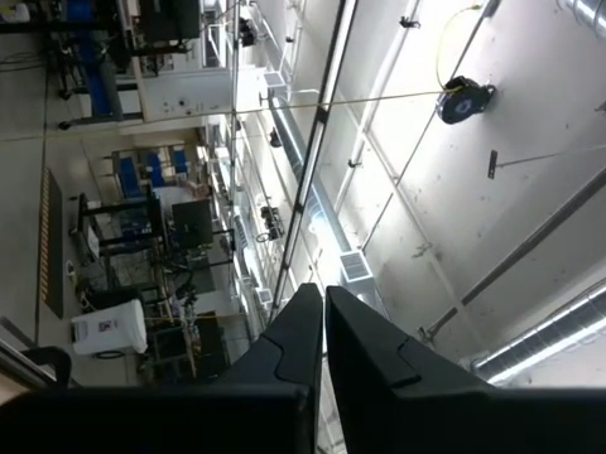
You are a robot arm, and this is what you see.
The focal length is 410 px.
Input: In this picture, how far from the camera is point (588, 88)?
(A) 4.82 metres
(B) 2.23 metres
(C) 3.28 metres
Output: B
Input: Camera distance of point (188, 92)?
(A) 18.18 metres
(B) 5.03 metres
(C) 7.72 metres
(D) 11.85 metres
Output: B
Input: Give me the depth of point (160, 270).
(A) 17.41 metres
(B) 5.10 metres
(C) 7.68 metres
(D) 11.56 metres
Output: B
